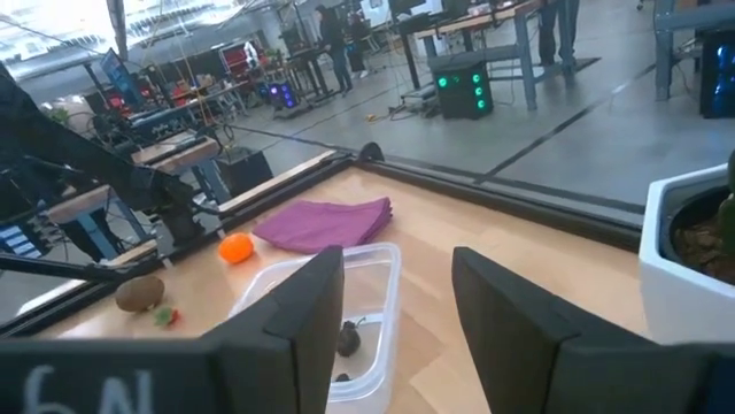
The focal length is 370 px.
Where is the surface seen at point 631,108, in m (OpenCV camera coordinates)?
(1.883, -0.689, 2.627)

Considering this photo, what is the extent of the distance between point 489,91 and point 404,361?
3.503 m

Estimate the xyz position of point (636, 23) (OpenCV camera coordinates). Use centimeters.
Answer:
(306.2, -205.9, 417.8)

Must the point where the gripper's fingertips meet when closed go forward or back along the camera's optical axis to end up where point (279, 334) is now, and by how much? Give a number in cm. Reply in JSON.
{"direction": "back", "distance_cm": 5.0}

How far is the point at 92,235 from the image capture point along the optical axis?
1.721 metres

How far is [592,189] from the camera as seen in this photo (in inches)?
75.96

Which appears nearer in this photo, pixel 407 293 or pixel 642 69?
pixel 407 293

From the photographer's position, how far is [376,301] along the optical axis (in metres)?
0.411

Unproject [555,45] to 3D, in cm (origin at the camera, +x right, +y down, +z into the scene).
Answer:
(178.8, -151.7, 350.4)

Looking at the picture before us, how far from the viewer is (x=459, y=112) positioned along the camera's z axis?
11.731 feet

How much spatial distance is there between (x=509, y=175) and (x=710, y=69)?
4.164 ft

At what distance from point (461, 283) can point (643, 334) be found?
0.936 ft

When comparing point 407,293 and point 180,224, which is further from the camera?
point 180,224

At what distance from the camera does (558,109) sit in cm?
300.3

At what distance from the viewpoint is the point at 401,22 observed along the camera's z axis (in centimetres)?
389.4

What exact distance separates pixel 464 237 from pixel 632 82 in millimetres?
3460

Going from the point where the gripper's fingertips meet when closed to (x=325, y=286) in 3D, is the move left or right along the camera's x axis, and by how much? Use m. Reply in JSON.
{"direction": "left", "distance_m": 0.019}

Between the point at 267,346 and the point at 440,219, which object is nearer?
the point at 267,346

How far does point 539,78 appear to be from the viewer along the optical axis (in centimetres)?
360.4

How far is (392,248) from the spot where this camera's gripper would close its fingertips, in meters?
0.270

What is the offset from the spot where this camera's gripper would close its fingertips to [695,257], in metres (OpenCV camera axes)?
(0.161, 0.008, 0.083)

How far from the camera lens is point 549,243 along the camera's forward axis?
0.423m

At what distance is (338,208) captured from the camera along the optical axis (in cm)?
63.3

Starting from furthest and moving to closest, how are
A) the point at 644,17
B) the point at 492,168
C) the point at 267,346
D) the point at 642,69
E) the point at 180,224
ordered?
the point at 644,17 → the point at 642,69 → the point at 492,168 → the point at 180,224 → the point at 267,346

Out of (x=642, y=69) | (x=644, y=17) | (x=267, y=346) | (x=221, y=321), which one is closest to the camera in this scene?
(x=267, y=346)

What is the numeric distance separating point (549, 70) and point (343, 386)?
13.327ft

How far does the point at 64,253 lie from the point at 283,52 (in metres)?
3.593
